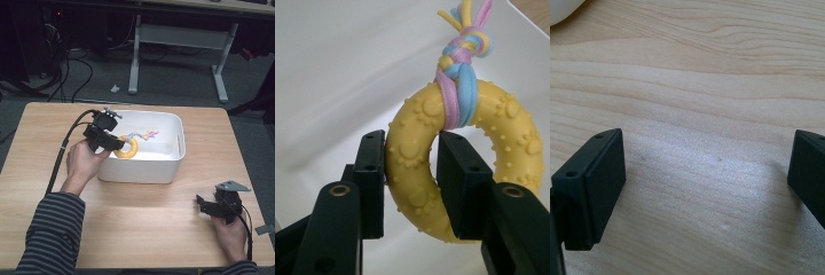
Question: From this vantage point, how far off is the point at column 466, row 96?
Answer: 3.5 inches.

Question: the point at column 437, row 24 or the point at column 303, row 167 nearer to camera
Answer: The point at column 303, row 167.

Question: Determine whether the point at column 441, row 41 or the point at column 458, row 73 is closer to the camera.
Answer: The point at column 458, row 73.

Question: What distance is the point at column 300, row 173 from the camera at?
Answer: 9.1 inches.

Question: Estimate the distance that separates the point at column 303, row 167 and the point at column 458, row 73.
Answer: 7.7 inches.

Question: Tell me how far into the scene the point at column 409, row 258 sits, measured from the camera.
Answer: 9.0 inches.

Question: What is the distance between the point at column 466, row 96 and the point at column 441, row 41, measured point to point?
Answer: 9.2 inches.

